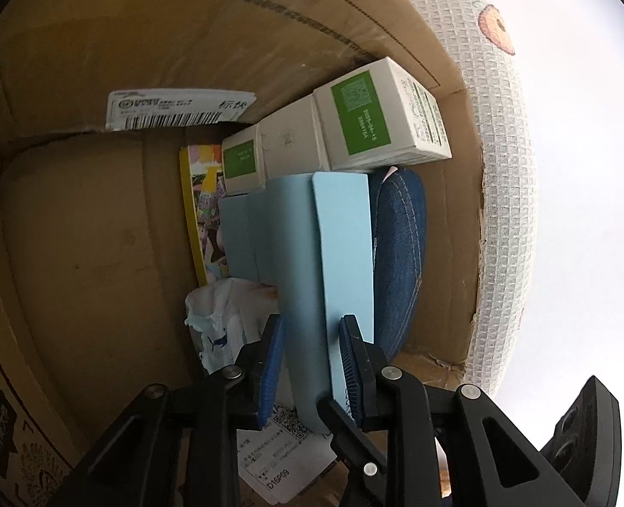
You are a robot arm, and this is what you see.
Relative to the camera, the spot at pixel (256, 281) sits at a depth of 0.187 metres.
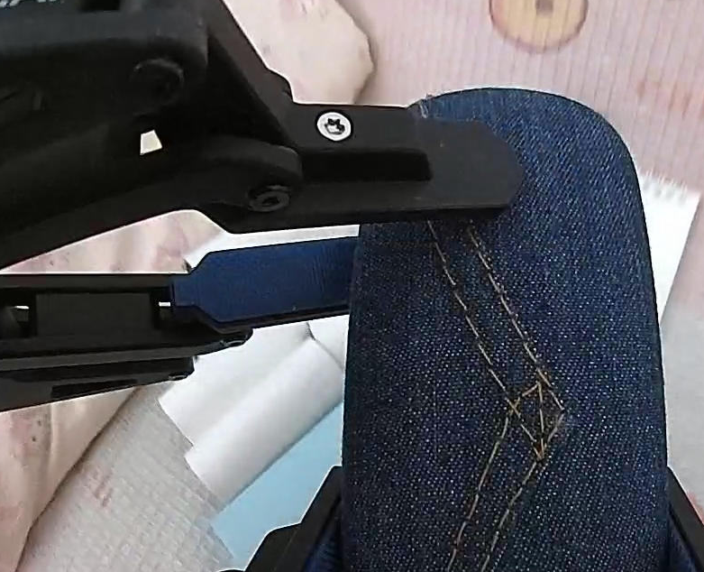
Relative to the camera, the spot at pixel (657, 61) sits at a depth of 0.264 metres.
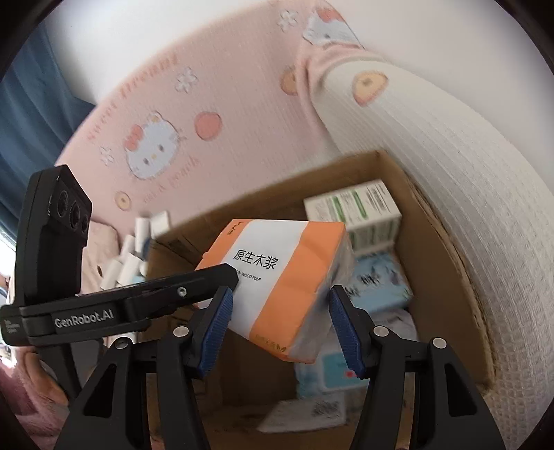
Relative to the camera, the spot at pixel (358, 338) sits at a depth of 0.072 metres.
